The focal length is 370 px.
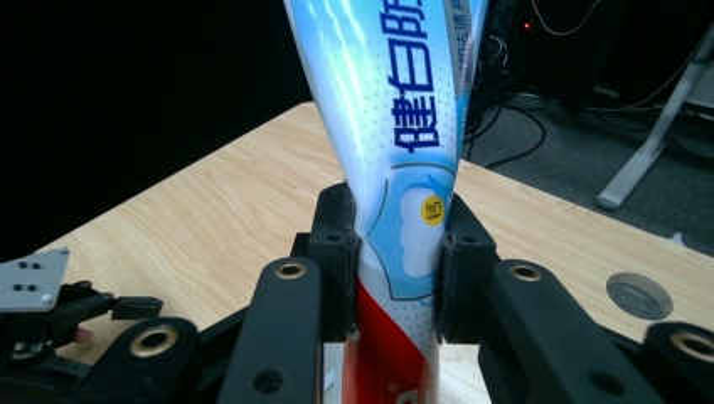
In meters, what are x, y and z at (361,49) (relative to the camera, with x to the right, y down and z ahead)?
(0.001, -0.031, 0.074)

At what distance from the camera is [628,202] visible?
1.255 m

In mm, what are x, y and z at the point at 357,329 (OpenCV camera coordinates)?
(0, 30, 85)

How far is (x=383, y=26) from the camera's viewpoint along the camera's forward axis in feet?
0.238

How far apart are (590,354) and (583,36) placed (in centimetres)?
160.4

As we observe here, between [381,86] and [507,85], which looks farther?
[507,85]

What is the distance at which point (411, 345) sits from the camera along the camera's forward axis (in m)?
0.083

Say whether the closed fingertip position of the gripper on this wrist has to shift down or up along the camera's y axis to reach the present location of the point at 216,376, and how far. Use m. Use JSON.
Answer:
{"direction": "down", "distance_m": 0.024}

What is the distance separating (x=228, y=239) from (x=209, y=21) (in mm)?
634

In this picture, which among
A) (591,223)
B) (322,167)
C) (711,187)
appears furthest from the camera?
(711,187)

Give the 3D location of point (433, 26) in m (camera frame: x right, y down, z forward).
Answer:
(0.016, -0.036, 0.075)

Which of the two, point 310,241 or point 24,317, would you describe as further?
point 24,317

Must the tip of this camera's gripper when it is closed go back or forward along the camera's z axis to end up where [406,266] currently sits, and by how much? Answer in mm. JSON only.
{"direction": "back", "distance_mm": 32}

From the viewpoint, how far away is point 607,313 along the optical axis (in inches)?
12.39

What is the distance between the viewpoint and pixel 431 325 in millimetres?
85

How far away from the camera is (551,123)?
1.633 meters

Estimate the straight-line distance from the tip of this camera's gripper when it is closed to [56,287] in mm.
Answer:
252

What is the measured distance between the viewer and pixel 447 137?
0.079 metres

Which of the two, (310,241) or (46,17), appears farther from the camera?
(46,17)

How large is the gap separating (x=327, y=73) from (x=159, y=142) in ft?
2.895

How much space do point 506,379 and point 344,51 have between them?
0.233ft

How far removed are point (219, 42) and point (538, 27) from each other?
1.424 m

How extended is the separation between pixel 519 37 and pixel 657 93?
60.7 cm

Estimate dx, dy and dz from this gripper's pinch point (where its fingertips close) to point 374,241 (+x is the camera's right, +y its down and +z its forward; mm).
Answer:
(-5, 2, -32)

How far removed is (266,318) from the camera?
0.198 feet

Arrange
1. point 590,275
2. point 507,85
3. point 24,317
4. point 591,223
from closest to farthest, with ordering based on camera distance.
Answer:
point 24,317, point 590,275, point 591,223, point 507,85

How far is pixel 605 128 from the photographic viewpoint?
1566mm
